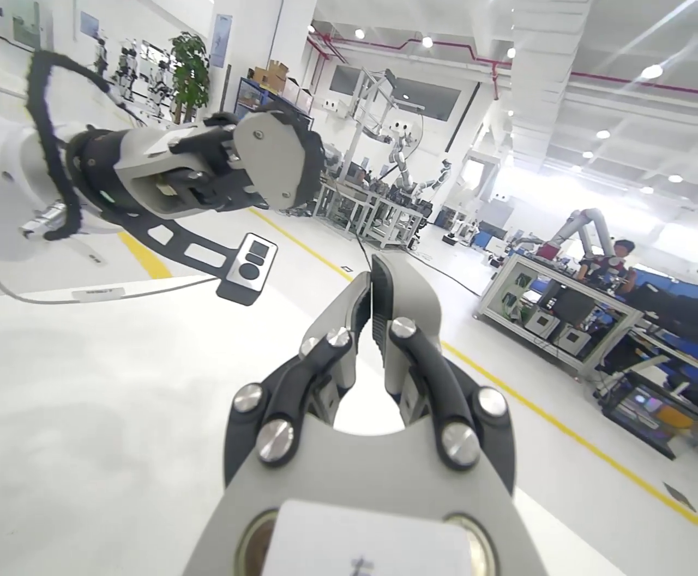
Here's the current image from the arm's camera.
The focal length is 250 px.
Operator: Checking: how far is the point at (545, 243) from my camera right now (metres)?
Robot: 2.94 meters.
Operator: Checking: how far is the point at (633, 543) from my camera right now (metres)?
Robot: 1.15 meters.
Operator: Checking: how far is the point at (574, 19) from my camera right now (metres)?
Robot: 2.87 meters.
Operator: Checking: how far is the point at (523, 85) from my camera right now (metres)?
Robot: 4.23 meters.
Operator: Checking: how far is the point at (348, 39) from my camera right now (metres)?
Robot: 6.01 meters.
